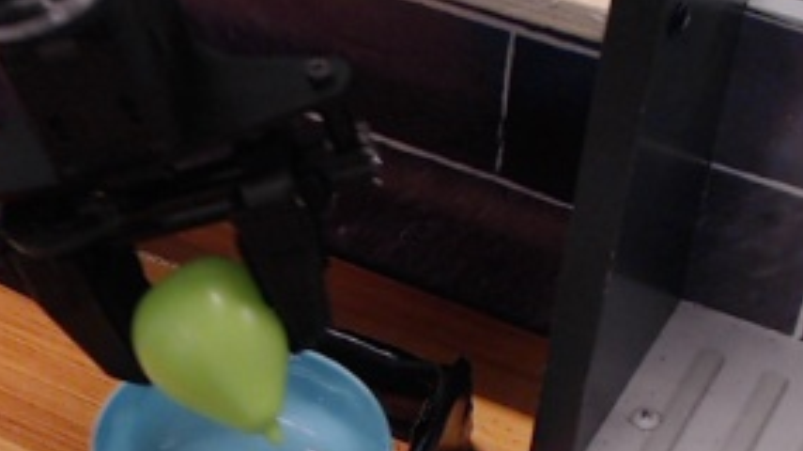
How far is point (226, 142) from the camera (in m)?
0.36
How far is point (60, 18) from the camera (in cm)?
33.0
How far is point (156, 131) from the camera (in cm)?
36.0
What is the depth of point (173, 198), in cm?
38.4
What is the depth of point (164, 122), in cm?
36.1
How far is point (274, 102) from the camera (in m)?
0.36
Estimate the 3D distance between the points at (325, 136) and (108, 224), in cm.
5.5
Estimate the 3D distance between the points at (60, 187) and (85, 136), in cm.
1.6
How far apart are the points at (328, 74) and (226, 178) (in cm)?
3.4
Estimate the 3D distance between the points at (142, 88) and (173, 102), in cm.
1.8
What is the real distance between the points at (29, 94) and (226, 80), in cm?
4.6
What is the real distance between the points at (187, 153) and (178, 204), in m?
0.02
